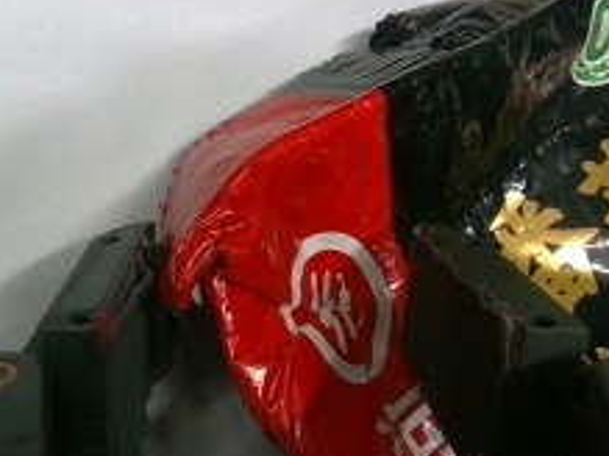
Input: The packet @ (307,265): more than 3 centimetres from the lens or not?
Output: yes
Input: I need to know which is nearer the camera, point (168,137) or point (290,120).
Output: point (290,120)
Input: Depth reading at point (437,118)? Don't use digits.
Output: ten centimetres
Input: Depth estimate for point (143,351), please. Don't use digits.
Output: eight centimetres
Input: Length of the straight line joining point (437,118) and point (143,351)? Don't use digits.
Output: six centimetres
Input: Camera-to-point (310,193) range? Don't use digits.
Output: nine centimetres
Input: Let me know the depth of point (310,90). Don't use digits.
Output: ten centimetres
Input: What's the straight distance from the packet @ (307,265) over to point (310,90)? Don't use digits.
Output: three centimetres
